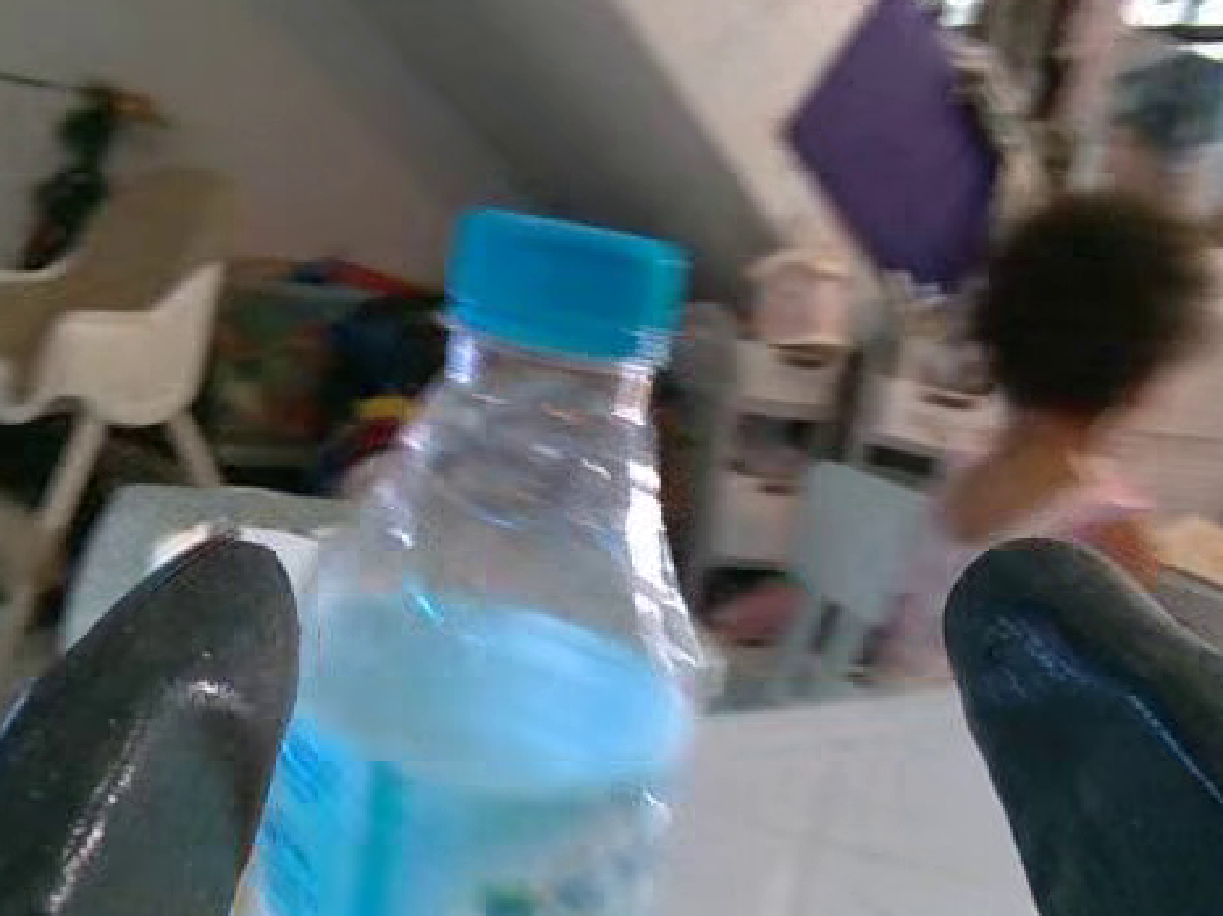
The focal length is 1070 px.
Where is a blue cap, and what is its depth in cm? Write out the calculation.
Position in the image: (555, 287)
Edges: (452, 267), (679, 310)
Size in pixels = √((679 - 452)² + (310 - 267)²) = 231 px
Real size ≈ 3.3 cm
Depth = focal length × real size / size in pixels = 1070 × 3.3 / 231 = 15.3 cm
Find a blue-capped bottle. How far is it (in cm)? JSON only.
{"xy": [468, 812], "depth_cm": 13.7}
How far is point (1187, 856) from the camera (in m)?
0.07
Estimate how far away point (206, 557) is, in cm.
9.1
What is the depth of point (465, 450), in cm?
14.9
